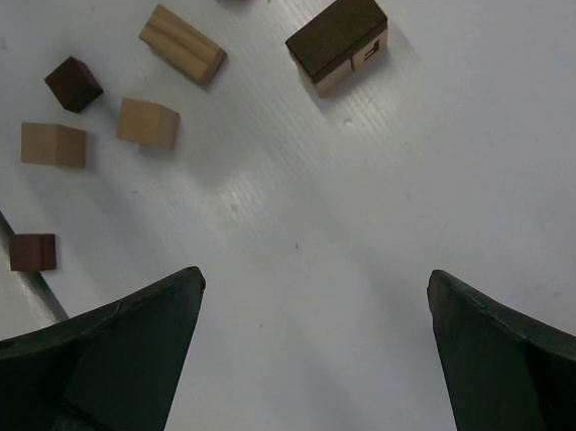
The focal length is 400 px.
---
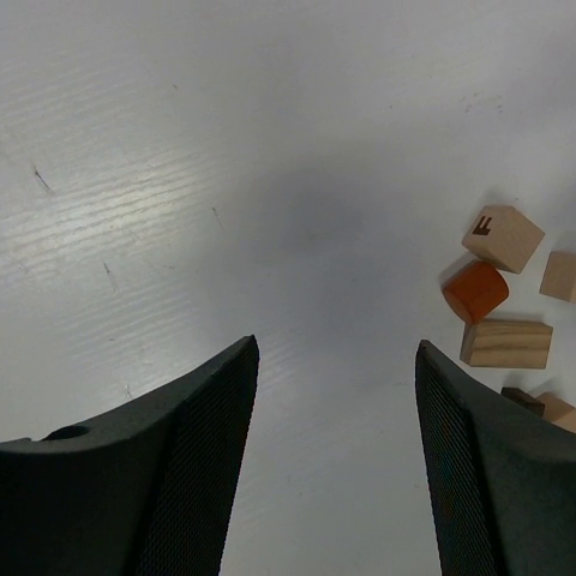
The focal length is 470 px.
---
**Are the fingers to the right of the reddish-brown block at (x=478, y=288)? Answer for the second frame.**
no

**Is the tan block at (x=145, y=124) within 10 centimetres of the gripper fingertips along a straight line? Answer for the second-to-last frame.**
no

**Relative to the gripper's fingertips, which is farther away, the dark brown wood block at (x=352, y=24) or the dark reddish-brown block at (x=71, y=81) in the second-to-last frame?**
the dark reddish-brown block

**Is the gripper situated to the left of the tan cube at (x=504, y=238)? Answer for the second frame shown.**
yes

